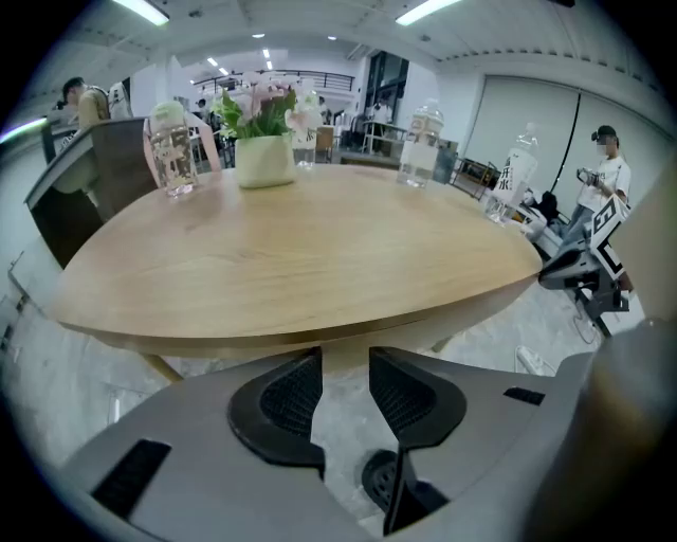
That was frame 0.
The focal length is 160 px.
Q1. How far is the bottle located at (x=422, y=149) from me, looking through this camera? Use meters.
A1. 0.274 m

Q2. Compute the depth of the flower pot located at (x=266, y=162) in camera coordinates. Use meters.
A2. 0.197 m

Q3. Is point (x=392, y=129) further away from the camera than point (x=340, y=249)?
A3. yes

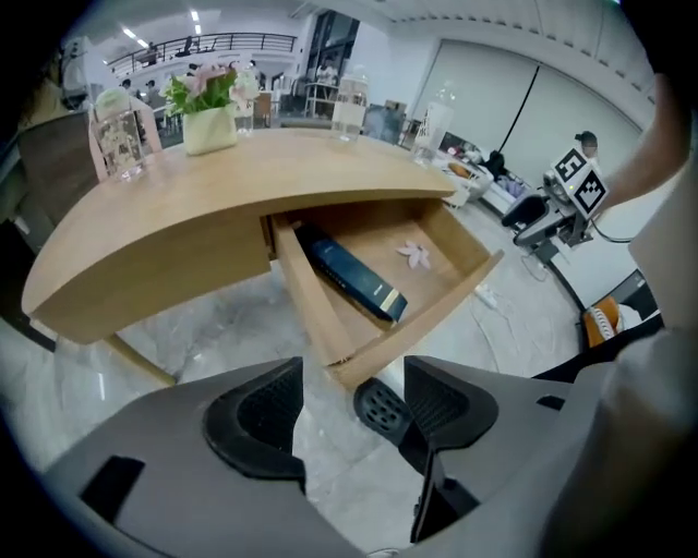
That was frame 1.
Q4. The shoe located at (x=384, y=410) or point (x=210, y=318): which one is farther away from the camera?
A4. point (x=210, y=318)

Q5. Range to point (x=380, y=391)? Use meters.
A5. 0.374 m

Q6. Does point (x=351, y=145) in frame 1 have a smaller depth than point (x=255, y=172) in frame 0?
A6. no

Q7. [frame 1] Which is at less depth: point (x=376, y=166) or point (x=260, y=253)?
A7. point (x=260, y=253)

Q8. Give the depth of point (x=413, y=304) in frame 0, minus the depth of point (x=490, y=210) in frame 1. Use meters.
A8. -2.040 m

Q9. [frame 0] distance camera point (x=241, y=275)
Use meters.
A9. 0.091 m

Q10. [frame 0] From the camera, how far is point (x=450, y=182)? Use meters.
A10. 2.509 m

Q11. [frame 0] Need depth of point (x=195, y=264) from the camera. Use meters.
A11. 0.093 m

